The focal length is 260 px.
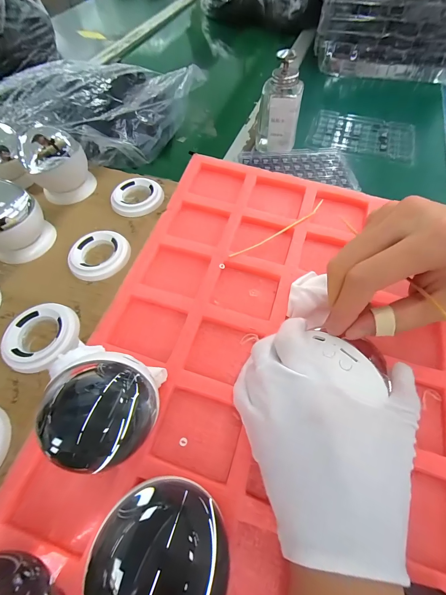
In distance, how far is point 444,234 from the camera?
135 mm

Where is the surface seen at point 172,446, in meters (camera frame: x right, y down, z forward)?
(-0.041, 0.119, 0.210)

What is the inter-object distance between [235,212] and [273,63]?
0.842m

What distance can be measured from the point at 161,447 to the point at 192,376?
59 millimetres

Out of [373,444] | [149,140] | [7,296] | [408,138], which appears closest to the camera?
[373,444]

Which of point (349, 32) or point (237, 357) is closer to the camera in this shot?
point (237, 357)

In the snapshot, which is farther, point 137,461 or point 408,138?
point 408,138

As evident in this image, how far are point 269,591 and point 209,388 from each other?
0.131 meters

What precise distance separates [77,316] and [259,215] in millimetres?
236

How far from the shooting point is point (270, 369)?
177 mm

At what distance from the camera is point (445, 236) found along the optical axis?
0.443 feet

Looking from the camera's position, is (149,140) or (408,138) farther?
(408,138)

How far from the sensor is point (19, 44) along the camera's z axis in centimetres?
54.7

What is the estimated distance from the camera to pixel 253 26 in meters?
0.777

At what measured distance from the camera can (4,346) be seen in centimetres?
25.3

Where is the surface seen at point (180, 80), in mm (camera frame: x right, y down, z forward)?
(-65, -333, 404)

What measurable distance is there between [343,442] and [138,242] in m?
0.303

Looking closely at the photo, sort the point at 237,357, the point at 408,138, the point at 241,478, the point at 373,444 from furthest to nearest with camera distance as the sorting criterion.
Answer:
the point at 408,138
the point at 237,357
the point at 241,478
the point at 373,444

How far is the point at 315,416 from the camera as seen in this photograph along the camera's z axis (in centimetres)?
14.6

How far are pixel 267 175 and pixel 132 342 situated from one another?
0.877 feet

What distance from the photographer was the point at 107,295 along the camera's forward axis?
29.5 centimetres

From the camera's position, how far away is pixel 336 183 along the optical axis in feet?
1.280

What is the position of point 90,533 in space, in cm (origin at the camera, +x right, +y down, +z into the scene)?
(-9.5, 16.8, 18.8)
